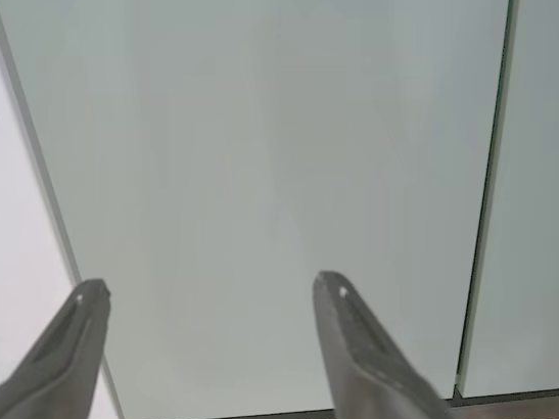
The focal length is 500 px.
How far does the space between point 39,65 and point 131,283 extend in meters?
0.23

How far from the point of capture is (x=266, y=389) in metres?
0.60

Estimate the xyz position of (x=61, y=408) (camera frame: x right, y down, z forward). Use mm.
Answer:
(-36, 33, 77)

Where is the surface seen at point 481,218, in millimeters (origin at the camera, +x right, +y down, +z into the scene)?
(201, 10, 534)

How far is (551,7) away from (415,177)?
0.572ft

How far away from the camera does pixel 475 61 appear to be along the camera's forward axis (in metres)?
0.45

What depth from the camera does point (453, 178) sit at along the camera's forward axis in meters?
0.50

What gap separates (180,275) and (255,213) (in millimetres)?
106

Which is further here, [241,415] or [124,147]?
[241,415]

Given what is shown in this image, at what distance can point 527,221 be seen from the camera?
21.03 inches

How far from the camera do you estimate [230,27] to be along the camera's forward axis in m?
0.41

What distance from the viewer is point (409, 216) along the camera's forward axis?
0.52 meters

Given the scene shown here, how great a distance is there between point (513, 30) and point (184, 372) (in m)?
0.48

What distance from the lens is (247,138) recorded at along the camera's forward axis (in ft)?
1.50

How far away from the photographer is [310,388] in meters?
0.61

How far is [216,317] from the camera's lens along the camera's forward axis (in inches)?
21.48

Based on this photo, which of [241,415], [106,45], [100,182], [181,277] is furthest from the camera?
[241,415]

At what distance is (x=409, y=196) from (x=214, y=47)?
0.767 feet

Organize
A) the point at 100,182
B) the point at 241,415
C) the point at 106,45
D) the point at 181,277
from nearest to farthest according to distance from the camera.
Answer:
the point at 106,45, the point at 100,182, the point at 181,277, the point at 241,415

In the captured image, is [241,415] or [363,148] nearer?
[363,148]

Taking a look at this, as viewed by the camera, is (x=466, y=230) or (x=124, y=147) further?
(x=466, y=230)

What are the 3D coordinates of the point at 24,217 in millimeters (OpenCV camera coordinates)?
(-250, 8, 463)

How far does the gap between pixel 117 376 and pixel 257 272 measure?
0.22 meters
